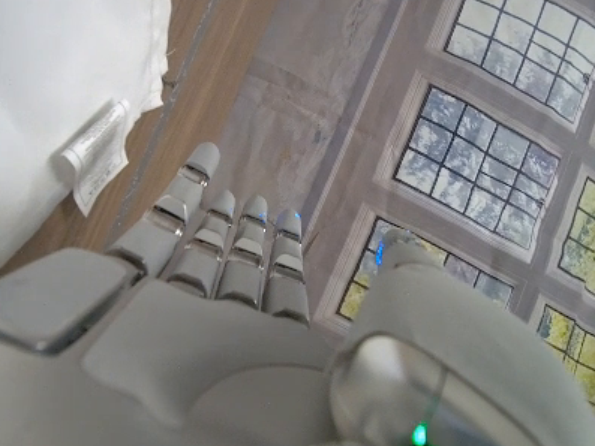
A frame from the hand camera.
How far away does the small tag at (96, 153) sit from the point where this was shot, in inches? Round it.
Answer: 7 in
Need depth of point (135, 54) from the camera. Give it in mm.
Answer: 188 mm
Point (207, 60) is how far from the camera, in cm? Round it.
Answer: 35 cm
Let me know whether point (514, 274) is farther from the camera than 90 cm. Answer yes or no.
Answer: No
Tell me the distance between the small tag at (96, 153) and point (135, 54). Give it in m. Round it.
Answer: 0.06 m
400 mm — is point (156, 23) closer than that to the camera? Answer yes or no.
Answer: Yes
